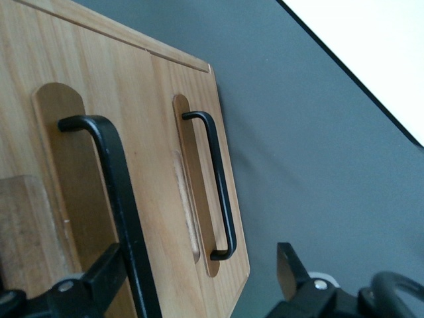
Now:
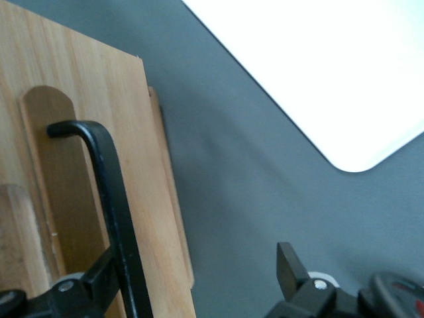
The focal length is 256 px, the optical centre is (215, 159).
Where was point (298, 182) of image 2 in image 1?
[375, 166]
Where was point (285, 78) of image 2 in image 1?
[366, 50]
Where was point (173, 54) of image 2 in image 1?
[234, 28]
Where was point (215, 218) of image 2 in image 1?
[275, 205]
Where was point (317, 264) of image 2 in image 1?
[392, 254]
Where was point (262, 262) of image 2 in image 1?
[327, 251]
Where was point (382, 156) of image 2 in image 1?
out of view
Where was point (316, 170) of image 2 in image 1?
[397, 153]
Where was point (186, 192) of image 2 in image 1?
[243, 177]
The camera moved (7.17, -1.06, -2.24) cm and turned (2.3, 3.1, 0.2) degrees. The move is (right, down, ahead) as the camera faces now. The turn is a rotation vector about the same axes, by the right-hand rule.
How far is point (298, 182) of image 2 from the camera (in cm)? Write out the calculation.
Same point in image 1: (375, 166)
Lens distortion: small
With the camera's turn undone = (375, 166) rotated by (-2.3, -3.1, -0.2) degrees = (357, 175)
Parallax in x = 357 − 298 = 59 px
Pixels from centre = 357 − 215 = 142 px
Depth = (focal length × move right − pixels from centre × move ahead) ÷ parallax = (256 × 7.17 − 142 × (-2.24)) ÷ 59 = (1835.52 − (-318.08)) ÷ 59 = 2153.6 ÷ 59 = 36.5 cm
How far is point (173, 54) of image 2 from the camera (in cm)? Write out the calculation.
Same point in image 1: (234, 28)
Lens distortion: small
With the camera's turn undone = (234, 28) rotated by (-2.3, -3.1, -0.2) degrees = (219, 41)
Parallax in x = 219 − 173 = 46 px
Pixels from centre = 219 − 215 = 4 px
Depth = (focal length × move right − pixels from centre × move ahead) ÷ parallax = (256 × 7.17 − 4 × (-2.24)) ÷ 46 = (1835.52 − (-8.96)) ÷ 46 = 1844.48 ÷ 46 = 40.1 cm
